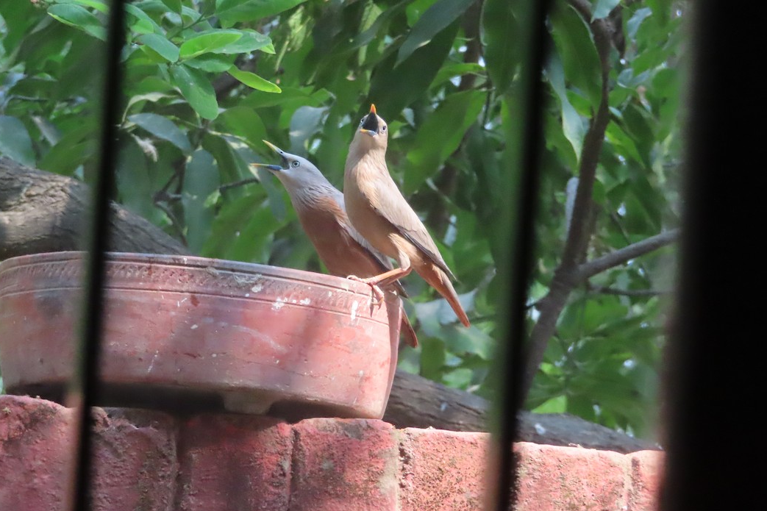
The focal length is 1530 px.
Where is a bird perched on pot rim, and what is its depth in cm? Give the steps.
Pixel: (390, 215)
Endpoints: (353, 137), (464, 326)
Size in pixels = √((464 − 353)² + (326 − 137)²) = 219 px
Real size ≈ 20.7 cm
Distance = focal length × real size ÷ size in pixels = 1530 × 20.7 ÷ 219 = 144.6 cm
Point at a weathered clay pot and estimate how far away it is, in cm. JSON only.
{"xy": [202, 334], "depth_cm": 114.7}
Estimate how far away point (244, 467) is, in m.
1.132
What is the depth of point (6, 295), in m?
1.208
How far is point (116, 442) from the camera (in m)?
1.116
